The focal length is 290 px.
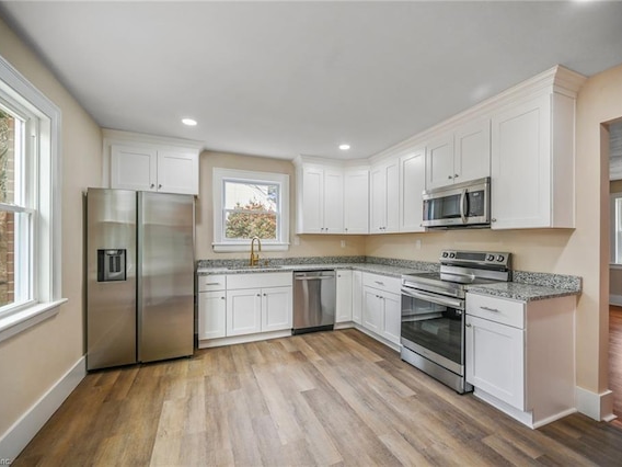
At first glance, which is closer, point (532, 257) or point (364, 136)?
point (532, 257)

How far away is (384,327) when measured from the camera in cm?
352

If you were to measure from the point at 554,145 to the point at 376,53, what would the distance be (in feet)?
4.91

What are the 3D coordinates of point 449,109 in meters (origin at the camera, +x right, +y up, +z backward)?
(1.29, 1.16, -2.69)

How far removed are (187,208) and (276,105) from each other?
1510mm

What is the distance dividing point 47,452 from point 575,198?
396 centimetres

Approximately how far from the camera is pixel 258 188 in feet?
14.6

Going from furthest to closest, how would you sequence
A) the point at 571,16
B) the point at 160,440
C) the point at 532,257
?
the point at 532,257 → the point at 160,440 → the point at 571,16

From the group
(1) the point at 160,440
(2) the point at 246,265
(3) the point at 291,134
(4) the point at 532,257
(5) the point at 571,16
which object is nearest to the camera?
(5) the point at 571,16

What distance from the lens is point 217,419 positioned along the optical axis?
2149 mm

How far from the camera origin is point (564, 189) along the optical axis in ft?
7.01

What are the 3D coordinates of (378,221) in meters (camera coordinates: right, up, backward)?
(0.97, 0.16, -4.16)

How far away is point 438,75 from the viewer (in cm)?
214

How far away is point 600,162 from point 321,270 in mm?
2958

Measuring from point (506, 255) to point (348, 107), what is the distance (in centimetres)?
201

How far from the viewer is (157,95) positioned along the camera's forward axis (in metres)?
2.56

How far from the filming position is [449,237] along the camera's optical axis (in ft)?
11.1

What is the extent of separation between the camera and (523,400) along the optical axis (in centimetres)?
195

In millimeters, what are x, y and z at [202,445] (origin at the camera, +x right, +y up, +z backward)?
(-680, -1334, -1881)

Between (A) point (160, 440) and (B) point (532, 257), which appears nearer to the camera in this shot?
(A) point (160, 440)

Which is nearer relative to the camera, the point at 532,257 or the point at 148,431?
the point at 148,431

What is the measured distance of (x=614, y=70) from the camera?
6.54 feet

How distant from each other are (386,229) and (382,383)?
6.58ft
